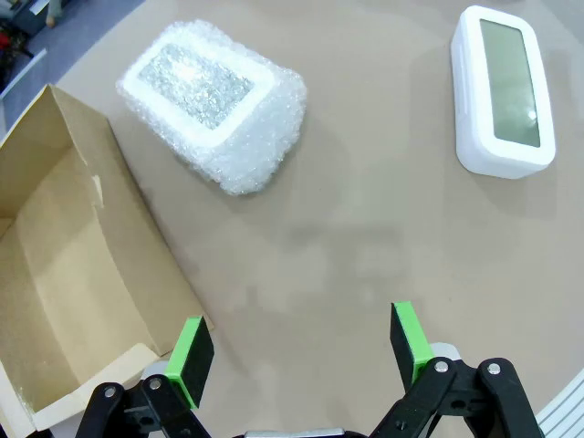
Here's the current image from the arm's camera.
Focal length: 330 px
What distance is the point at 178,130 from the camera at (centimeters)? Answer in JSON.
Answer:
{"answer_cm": 20.0}
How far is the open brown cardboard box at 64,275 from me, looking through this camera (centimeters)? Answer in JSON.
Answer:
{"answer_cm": 28.2}
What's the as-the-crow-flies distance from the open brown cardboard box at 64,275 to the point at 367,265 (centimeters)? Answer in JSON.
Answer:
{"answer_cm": 29.6}
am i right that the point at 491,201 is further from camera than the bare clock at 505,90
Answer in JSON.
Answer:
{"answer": true}
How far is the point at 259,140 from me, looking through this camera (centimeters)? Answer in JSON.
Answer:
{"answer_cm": 20.2}
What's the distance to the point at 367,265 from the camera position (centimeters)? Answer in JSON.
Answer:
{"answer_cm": 24.2}
